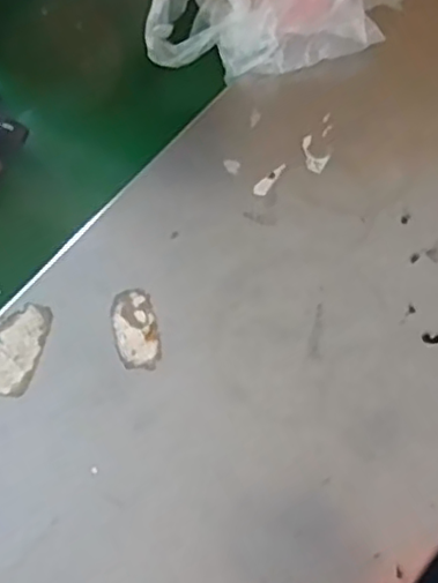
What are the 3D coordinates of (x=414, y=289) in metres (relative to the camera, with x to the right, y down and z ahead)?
(0.101, -0.001, 0.363)

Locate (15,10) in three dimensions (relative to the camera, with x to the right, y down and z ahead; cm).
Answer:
(-13.5, -18.7, 47.2)

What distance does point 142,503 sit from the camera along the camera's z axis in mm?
336

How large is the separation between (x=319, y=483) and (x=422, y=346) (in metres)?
0.085

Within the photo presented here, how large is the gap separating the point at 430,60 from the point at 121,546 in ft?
1.030

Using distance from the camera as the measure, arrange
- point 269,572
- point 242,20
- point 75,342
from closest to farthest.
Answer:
1. point 269,572
2. point 75,342
3. point 242,20

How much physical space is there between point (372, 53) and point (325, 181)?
89mm

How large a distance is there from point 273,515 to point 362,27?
0.271 metres

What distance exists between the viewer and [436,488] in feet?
1.085

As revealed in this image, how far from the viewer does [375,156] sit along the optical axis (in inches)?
15.31

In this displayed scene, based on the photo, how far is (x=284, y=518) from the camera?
0.331 m

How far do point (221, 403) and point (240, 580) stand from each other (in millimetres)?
81

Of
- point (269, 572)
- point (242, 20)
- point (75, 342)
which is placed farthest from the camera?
point (242, 20)

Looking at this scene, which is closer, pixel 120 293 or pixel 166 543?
pixel 166 543

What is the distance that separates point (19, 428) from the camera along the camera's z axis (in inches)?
13.88

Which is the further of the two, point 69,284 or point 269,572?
point 69,284

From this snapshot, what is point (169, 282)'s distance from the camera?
37.4 cm

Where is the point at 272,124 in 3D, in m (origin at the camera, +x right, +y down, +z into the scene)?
(0.031, -0.096, 0.404)

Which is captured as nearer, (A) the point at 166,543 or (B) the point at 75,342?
(A) the point at 166,543

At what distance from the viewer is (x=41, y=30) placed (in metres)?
0.464

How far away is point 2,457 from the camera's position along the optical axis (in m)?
0.348

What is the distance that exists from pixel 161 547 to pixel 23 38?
330 mm

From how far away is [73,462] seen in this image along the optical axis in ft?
1.130
